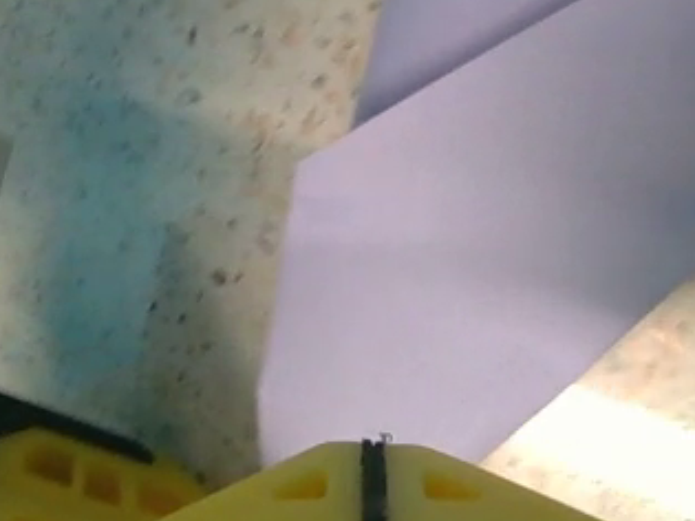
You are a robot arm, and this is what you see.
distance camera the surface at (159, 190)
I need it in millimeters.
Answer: 182 mm
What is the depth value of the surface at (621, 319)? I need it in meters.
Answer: 0.125 m
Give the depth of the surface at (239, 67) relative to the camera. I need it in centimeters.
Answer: 16.1 cm
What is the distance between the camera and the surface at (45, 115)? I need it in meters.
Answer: 0.203 m
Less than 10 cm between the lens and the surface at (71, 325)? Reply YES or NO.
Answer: NO
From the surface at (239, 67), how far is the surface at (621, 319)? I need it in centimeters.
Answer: 8.3 cm
